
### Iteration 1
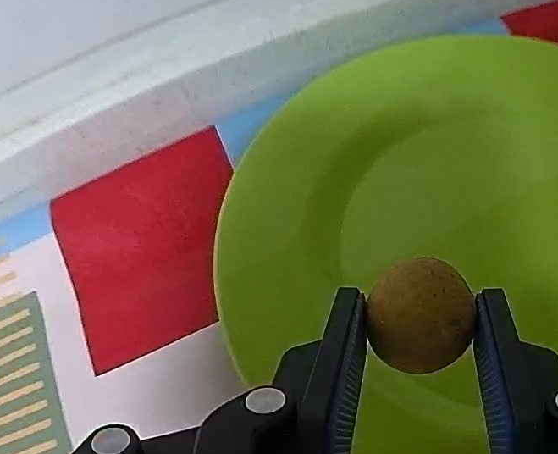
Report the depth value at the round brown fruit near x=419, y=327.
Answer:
10.5 cm.
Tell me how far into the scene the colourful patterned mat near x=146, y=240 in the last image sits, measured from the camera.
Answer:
21.2 cm.

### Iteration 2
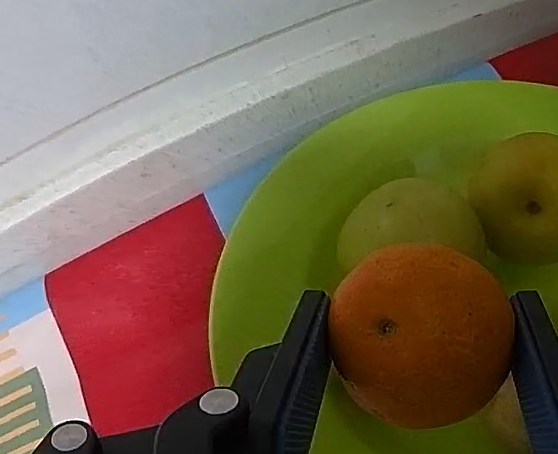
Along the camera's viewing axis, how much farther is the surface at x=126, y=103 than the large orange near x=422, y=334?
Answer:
11.6 cm.

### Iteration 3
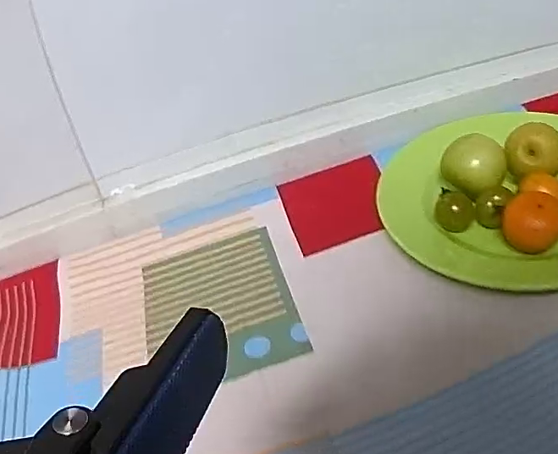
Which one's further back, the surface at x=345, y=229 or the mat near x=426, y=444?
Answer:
The surface at x=345, y=229.
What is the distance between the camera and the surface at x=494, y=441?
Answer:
22.9 cm.
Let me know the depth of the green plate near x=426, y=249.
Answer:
32.8 cm.
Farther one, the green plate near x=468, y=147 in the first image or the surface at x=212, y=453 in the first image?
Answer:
The green plate near x=468, y=147 in the first image.
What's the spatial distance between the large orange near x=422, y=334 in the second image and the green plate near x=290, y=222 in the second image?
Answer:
11.5 cm.
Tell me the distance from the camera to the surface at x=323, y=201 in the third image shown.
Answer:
41.5 cm.
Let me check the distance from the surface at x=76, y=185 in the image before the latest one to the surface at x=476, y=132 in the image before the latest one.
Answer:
17.7 cm.
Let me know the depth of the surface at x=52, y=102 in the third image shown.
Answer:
37.7 cm.
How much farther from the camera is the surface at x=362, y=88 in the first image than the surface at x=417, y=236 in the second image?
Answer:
6.8 cm.
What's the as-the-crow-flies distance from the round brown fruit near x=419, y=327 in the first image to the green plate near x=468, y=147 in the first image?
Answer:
12.6 cm.
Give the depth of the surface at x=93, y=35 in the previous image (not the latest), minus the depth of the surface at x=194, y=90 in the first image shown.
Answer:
-3.7 cm.
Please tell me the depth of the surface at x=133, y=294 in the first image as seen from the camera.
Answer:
20.3 cm.
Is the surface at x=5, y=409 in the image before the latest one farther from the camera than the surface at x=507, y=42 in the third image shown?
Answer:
Nope.
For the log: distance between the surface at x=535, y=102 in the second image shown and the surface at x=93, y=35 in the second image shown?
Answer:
19.6 cm.
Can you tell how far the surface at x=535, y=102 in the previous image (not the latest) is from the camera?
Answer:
21.4 cm.
